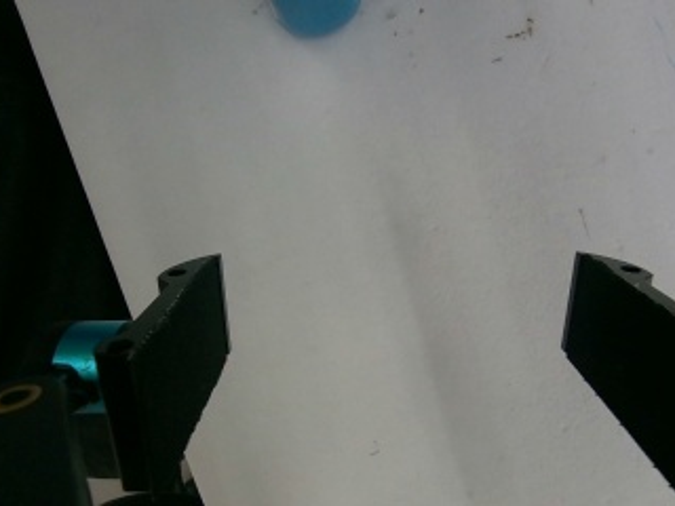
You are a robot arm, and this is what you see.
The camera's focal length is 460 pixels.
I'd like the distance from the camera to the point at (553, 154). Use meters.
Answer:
around 0.221 m
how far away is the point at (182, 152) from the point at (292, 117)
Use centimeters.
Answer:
around 6.1 cm
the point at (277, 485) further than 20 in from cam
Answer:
no
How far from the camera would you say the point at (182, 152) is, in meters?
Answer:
around 0.243 m
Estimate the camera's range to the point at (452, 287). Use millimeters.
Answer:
around 230 mm
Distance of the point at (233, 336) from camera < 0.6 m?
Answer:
yes
